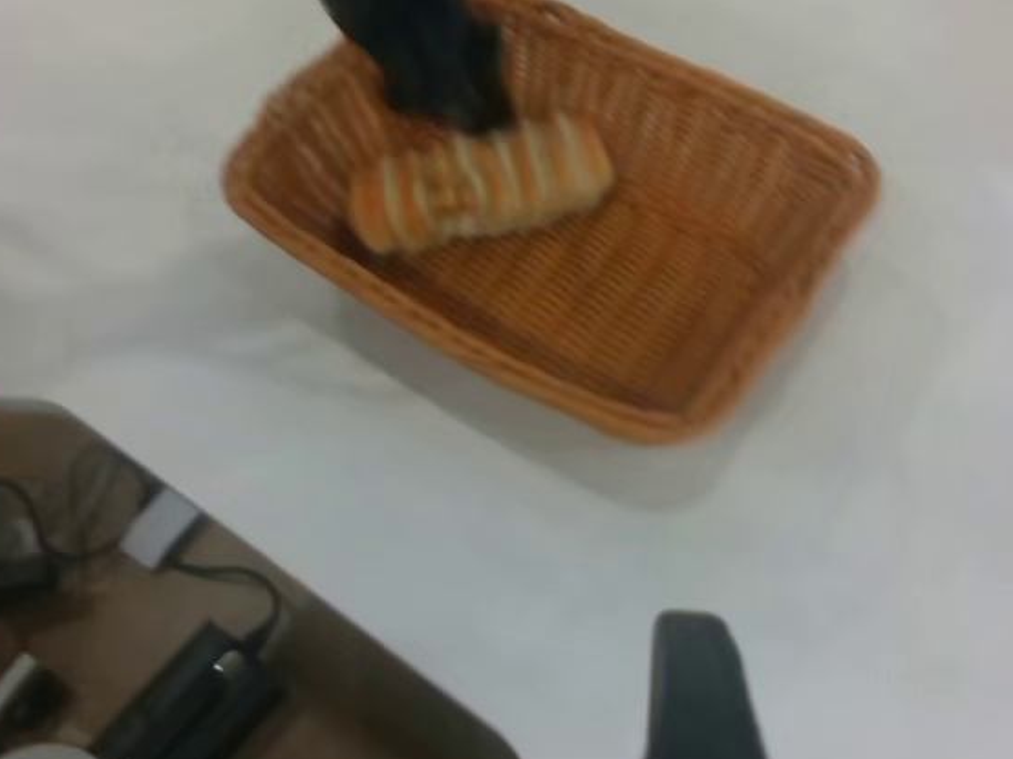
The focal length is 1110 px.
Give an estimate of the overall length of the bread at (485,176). 15 centimetres
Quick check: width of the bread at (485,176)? 5 centimetres
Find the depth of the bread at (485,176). 59 centimetres
